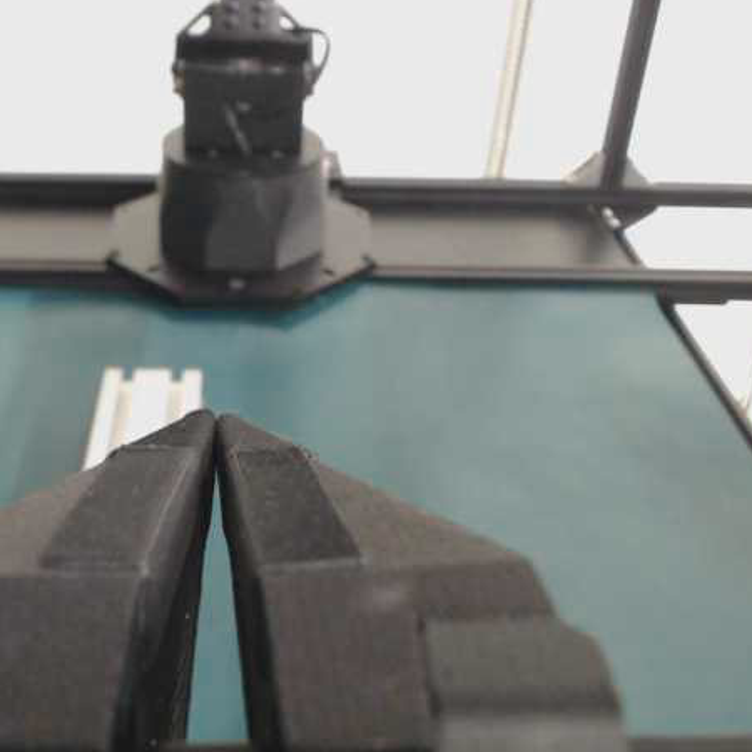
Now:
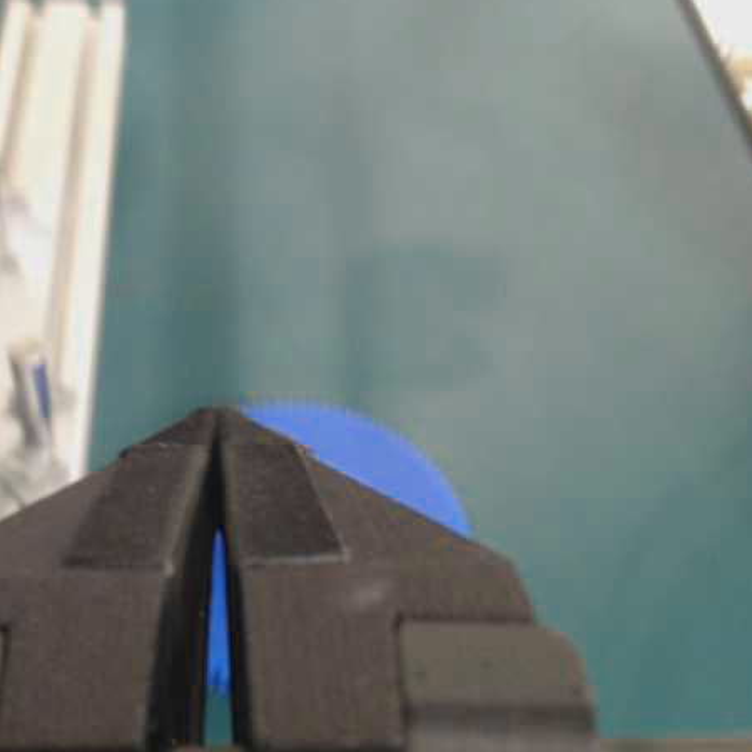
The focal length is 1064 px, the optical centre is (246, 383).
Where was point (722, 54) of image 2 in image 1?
[732, 388]
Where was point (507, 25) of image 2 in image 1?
[535, 373]
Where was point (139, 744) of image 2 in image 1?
on the gripper
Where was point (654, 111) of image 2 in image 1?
[675, 438]
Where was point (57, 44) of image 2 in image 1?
[146, 402]
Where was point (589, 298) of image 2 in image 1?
[633, 604]
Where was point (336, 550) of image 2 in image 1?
on the gripper
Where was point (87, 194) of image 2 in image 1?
hidden
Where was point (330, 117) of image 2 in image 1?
[383, 455]
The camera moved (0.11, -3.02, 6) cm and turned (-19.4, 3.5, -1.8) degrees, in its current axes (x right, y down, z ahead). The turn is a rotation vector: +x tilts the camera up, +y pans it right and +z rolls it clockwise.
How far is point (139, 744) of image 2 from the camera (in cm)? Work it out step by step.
Same point in image 1: it moves with the camera, so can't triangulate
Depth: about 7.8 cm
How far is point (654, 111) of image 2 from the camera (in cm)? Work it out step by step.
Same point in image 1: (675, 438)
Lens distortion: small
Corrected for the turn = (675, 438) rotated by (19.4, -3.5, 1.8) degrees = (619, 85)
Parallax in x = 619 - 654 = -35 px
Pixels from centre = 619 - 246 = 373 px
Depth = (focal length * move right - pixels from centre * move ahead) / parallax = (1064 * 0.11 - 373 * 6) / (-35) = (117.04 - 2238) / (-35) = -2120.96 / (-35) = 60.6 cm
